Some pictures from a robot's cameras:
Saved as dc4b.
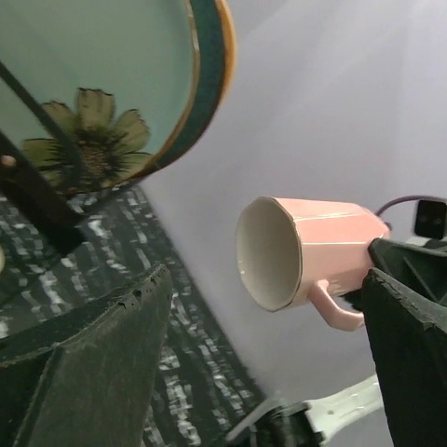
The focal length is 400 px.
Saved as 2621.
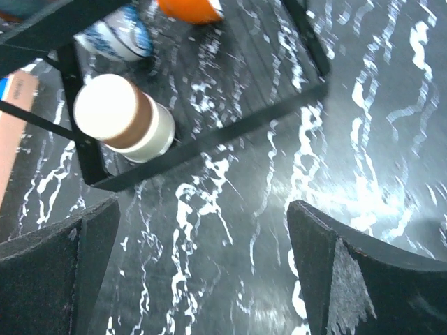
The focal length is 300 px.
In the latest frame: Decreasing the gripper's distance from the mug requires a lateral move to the left.
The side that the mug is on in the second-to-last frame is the right.
